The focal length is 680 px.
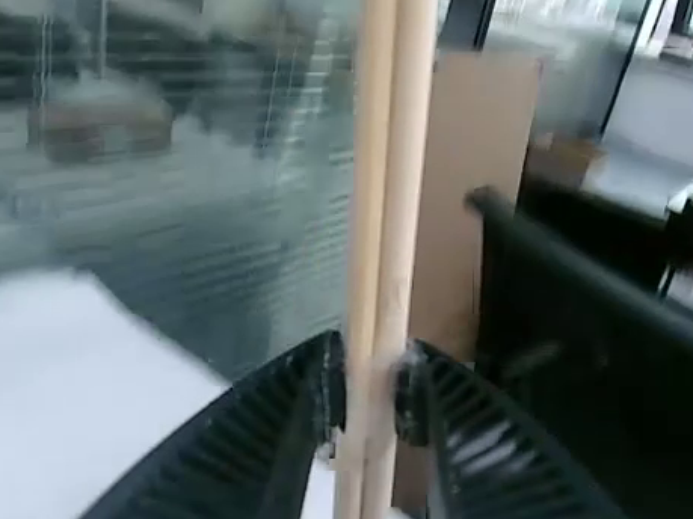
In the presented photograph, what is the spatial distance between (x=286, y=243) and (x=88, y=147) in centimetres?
39.9

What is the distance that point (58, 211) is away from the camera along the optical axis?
0.81m

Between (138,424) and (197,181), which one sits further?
(197,181)

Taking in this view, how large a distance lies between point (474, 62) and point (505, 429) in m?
1.18

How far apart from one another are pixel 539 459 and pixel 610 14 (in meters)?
1.89

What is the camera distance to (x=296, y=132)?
1073 millimetres

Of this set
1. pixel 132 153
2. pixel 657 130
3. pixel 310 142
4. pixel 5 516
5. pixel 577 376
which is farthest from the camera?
pixel 657 130

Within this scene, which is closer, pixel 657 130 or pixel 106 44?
pixel 106 44

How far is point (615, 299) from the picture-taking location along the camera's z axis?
0.52 meters

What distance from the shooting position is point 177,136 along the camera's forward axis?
0.91 m

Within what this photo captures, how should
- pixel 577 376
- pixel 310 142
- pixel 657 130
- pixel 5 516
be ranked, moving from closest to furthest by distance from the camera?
pixel 5 516 → pixel 577 376 → pixel 310 142 → pixel 657 130

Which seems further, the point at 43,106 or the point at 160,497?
the point at 43,106

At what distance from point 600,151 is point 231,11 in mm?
1083

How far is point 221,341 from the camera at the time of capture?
1.09 meters

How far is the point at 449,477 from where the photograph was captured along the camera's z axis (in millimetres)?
93

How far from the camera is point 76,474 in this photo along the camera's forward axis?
0.51m

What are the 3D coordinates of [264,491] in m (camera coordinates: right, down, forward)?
(-0.011, 0.031, 0.092)

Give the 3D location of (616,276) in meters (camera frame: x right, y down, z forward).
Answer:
(0.217, 0.014, 0.535)

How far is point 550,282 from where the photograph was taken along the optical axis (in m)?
0.60

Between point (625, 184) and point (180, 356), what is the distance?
4.116 feet

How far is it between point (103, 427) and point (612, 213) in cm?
121.4

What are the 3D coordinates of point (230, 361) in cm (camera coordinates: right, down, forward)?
(-18.8, 16.5, 112.7)

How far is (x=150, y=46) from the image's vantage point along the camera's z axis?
0.83 metres
